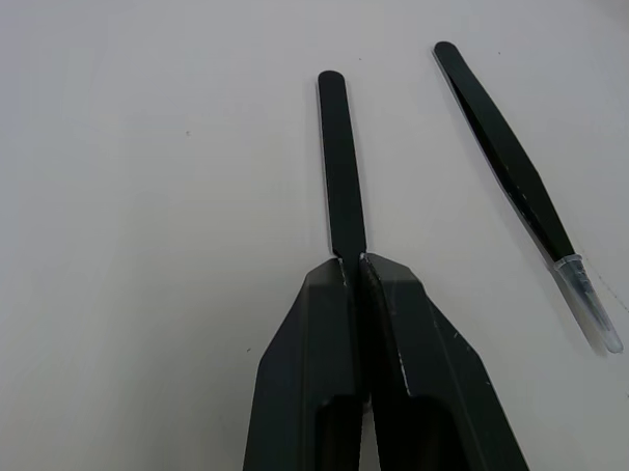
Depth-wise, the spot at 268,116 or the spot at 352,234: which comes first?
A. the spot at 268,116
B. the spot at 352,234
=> B
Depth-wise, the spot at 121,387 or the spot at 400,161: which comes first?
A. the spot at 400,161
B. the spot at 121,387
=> B
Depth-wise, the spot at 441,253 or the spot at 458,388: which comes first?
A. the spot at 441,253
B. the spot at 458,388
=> B
